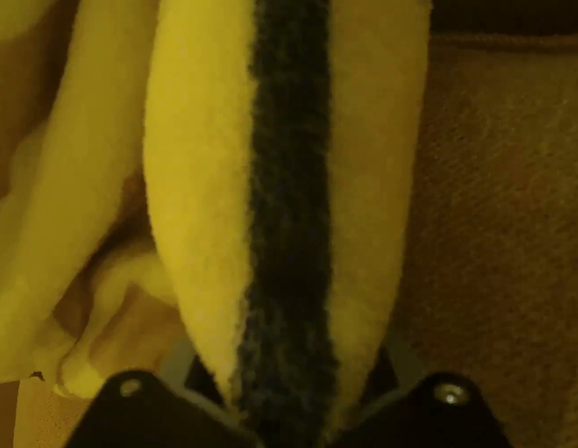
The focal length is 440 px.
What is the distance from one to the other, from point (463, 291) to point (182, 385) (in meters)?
0.06

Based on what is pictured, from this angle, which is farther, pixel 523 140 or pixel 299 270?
pixel 523 140

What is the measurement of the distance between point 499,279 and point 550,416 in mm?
28

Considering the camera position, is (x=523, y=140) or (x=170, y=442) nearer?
(x=170, y=442)

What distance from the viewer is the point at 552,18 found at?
115 mm

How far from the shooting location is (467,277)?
0.10 meters

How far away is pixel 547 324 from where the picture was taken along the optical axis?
0.265ft

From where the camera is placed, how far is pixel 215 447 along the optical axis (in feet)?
0.23

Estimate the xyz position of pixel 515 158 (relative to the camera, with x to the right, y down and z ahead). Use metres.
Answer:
(0.053, -0.015, 0.097)

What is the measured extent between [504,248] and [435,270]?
1.6cm

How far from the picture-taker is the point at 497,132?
10.4 centimetres

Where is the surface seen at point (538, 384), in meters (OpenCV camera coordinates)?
(0.047, 0.031, 0.079)

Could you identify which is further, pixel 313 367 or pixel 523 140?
pixel 523 140

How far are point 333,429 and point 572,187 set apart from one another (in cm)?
6.8

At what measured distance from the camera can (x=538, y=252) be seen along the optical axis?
0.09 m

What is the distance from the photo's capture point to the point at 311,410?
71 mm

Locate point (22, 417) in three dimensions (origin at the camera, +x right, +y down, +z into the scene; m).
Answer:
(-0.229, 0.169, 0.353)

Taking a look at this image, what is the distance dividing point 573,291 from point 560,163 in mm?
29

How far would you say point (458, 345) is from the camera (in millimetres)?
91

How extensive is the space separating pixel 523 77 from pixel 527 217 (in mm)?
43

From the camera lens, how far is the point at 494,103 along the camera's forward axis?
108 millimetres
